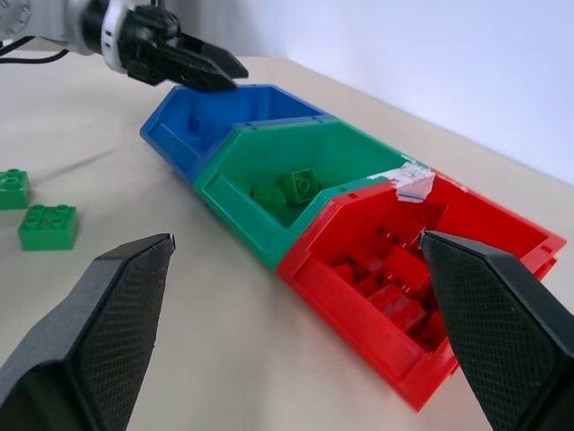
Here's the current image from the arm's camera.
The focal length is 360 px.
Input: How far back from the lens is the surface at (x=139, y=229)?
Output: 301 millimeters
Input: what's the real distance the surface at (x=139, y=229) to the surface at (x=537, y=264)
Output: 293 millimeters
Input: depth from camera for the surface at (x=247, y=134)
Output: 305 millimeters
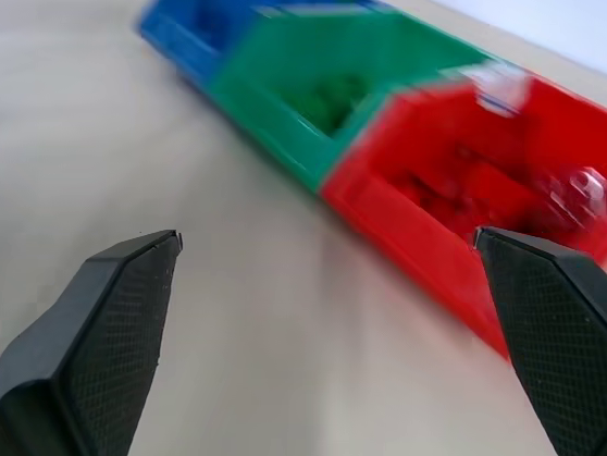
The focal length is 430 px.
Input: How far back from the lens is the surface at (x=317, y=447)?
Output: 154 millimeters
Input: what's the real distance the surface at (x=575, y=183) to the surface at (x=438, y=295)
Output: 120 millimeters
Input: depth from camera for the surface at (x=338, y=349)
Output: 186 millimeters
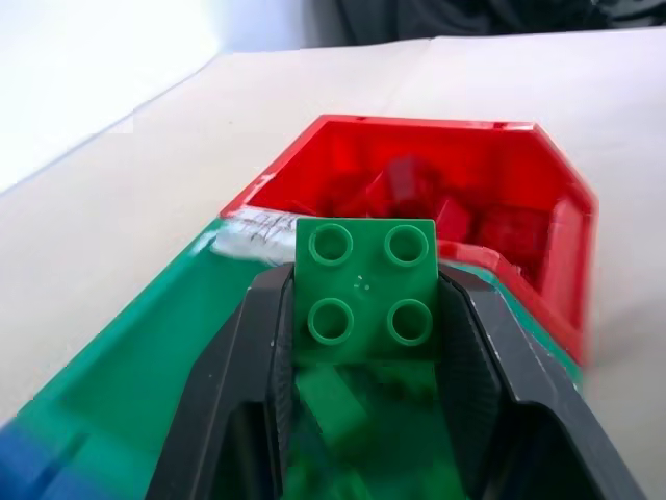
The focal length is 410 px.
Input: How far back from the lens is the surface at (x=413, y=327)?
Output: 86 millimeters
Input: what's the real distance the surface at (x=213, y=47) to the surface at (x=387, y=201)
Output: 530 millimeters
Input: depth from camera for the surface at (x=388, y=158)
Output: 271 millimeters
